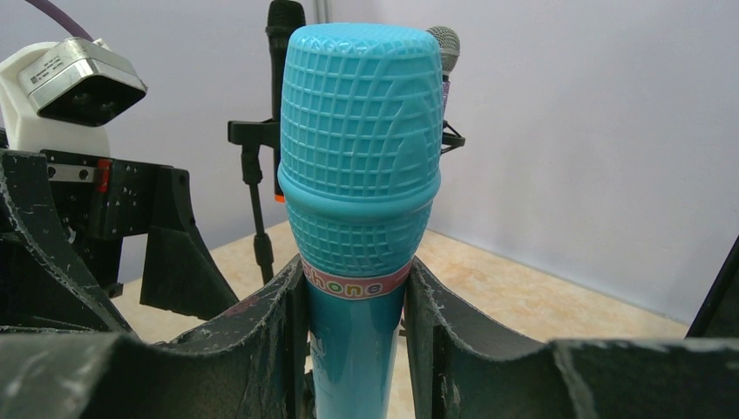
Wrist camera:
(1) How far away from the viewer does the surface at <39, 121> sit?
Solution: 19.1cm
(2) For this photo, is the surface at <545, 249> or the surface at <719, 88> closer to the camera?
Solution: the surface at <719, 88>
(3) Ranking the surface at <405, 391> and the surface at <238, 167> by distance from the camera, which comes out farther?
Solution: the surface at <238, 167>
